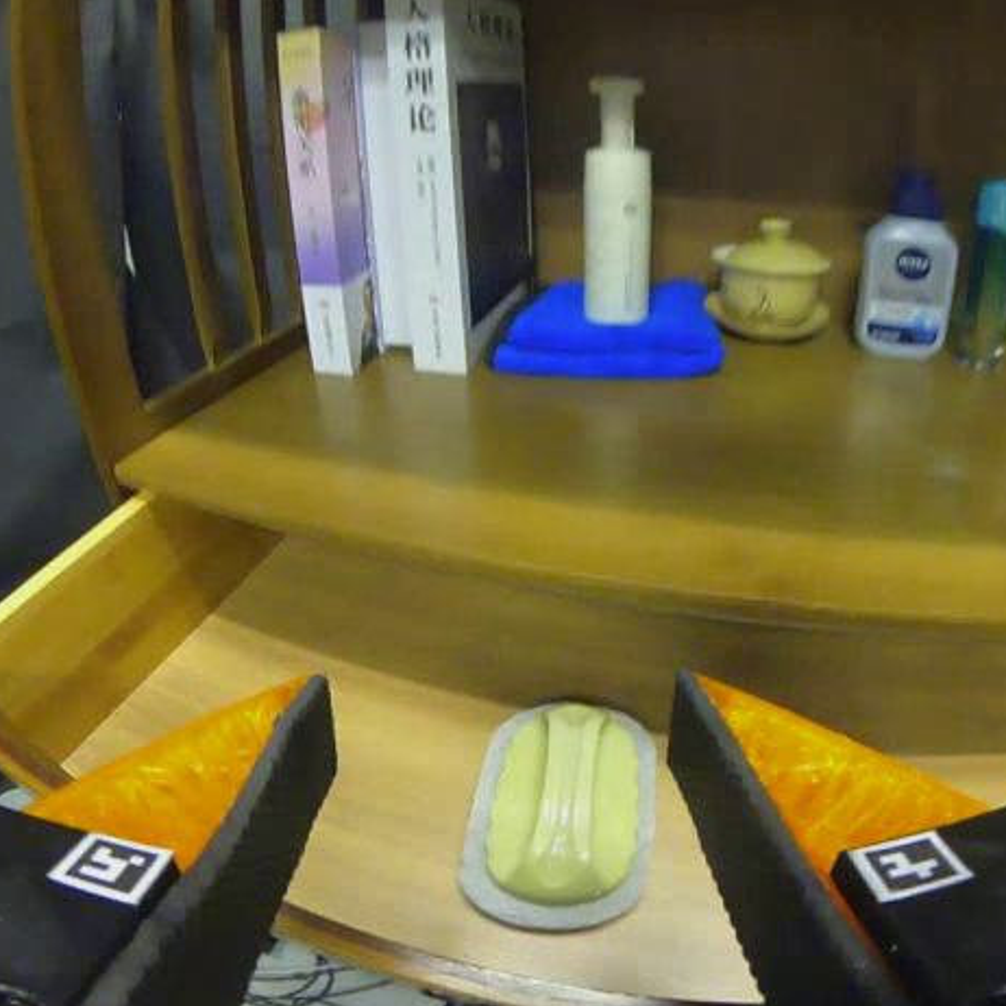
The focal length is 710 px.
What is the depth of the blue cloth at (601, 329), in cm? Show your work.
True span ≈ 12.2 cm
Edges: (510, 329), (717, 329)
Apparent span = 717 - 510 = 207 px
Depth = focal length * true span / apparent span = 710 * 12.2 / 207 = 41.8 cm
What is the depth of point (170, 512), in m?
0.350
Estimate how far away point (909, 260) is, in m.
0.392
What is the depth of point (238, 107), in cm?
37.5
